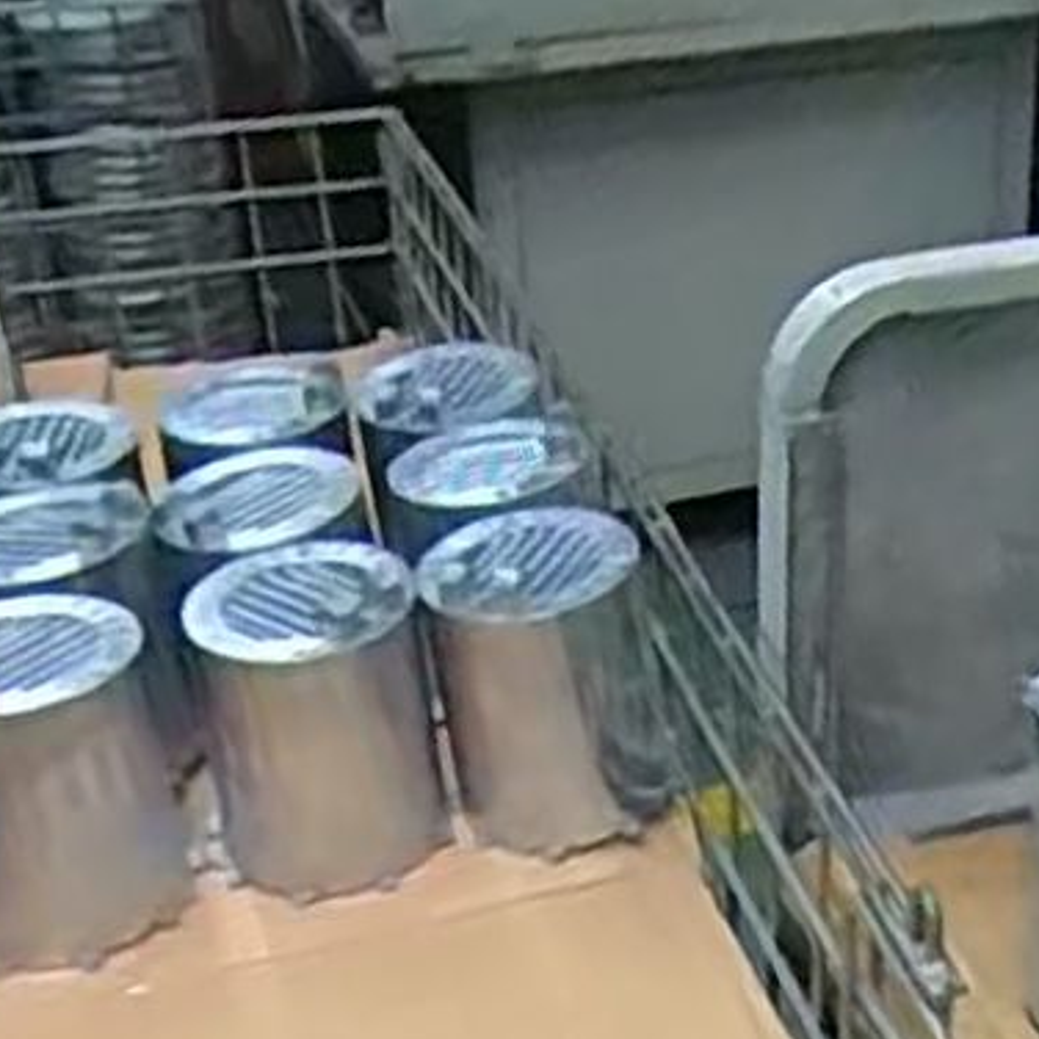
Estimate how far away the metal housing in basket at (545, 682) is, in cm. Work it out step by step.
Edge pixels: (516, 511), (589, 848)
Real size ≈ 14.1 cm
Size in the image = √((589 - 516)² + (848 - 511)²) = 345 px
Focal length ≈ 1900 px
Distance from the camera = focal length · real size / size in the image = 1900 · 14.1 / 345 = 77.7 cm
